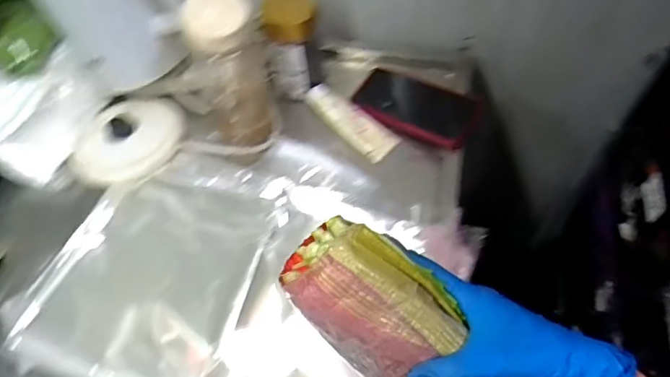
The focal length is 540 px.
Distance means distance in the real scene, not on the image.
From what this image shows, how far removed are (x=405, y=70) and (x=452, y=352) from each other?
51.0 cm

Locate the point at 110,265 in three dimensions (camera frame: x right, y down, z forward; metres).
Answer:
(-0.255, 0.088, 0.613)

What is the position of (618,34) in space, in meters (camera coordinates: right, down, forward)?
(0.385, -0.209, 0.731)

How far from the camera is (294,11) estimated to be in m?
0.647

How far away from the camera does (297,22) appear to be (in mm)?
653

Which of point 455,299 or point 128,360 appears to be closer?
point 455,299

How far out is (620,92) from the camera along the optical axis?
79.0 cm

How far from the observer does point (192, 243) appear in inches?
24.25

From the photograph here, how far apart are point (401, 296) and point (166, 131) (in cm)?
44.6

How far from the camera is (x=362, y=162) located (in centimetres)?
69.9

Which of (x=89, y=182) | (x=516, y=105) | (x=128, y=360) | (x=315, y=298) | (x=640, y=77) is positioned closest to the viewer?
(x=315, y=298)

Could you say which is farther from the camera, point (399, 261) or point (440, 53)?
point (440, 53)

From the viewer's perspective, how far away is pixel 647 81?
0.767 meters

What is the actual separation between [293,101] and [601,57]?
0.442m

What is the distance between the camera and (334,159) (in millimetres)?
685

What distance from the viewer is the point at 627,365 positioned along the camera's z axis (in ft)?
1.190

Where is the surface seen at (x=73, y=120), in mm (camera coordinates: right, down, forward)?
(-343, -89, 706)

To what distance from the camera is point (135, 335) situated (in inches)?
22.07

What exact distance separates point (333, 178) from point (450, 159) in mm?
151

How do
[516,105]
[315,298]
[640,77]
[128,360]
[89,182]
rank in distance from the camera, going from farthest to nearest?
[516,105] → [640,77] → [89,182] → [128,360] → [315,298]

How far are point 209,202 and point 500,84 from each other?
50.3cm

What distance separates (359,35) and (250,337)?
0.462m
